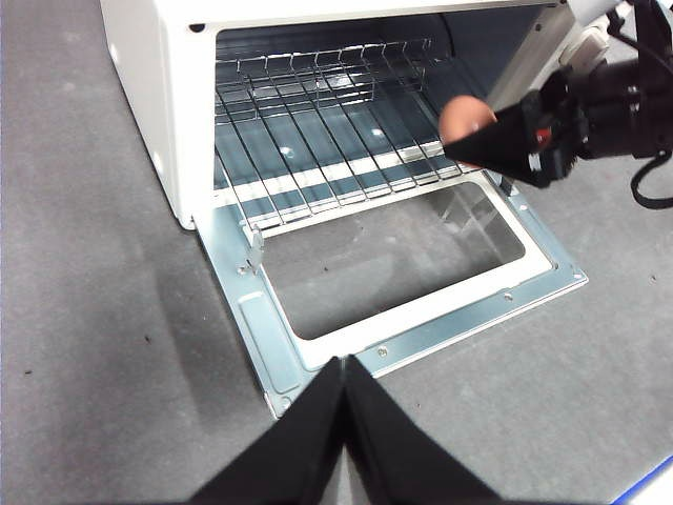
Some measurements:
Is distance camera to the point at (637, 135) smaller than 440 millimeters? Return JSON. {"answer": true}
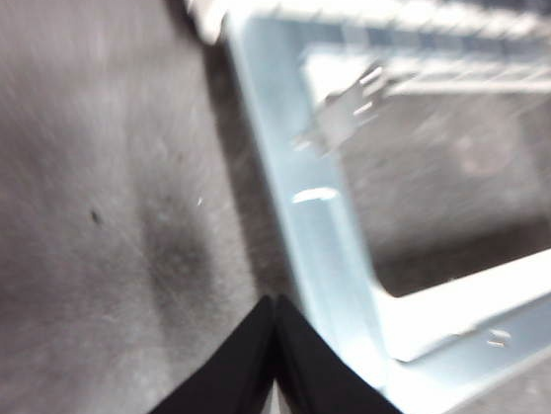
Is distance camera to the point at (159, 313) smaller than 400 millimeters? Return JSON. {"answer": true}
